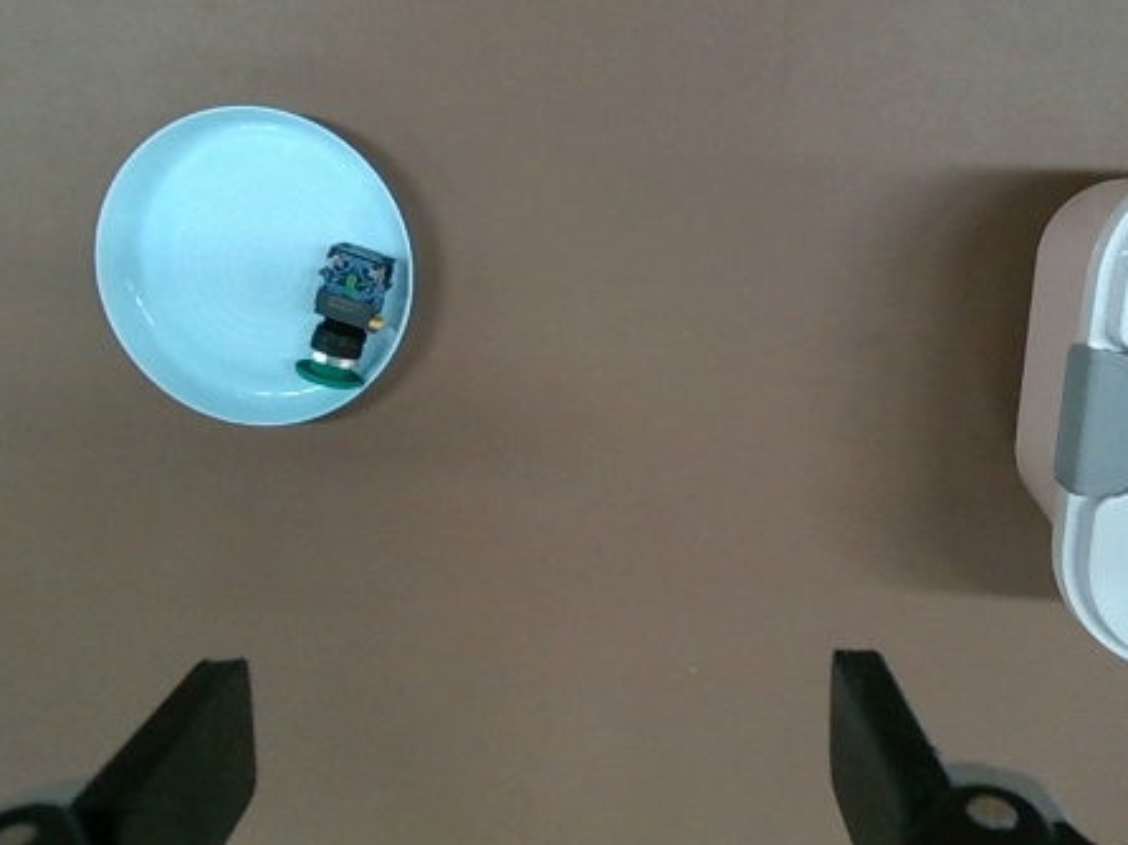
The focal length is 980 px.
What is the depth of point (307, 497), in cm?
60.2
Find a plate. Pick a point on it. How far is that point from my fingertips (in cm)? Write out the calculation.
Where the fingertips would meet: pixel (548, 672), depth ~ 16.4 cm
Plate: pixel (228, 208), depth ~ 57.0 cm
Ahead = object depth - fingertip depth = 57.0 - 16.4 = 40.6 cm
Right of the fingertips ~ -21.2 cm
Down from the fingertips ~ -11.7 cm
Total distance = sqrt(ahead**2 + right**2 + down**2) = sqrt(40.6**2 + (-21.2)**2 + (-11.7)**2) = 47.3 cm
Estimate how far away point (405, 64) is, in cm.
55.1
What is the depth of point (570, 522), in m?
0.60
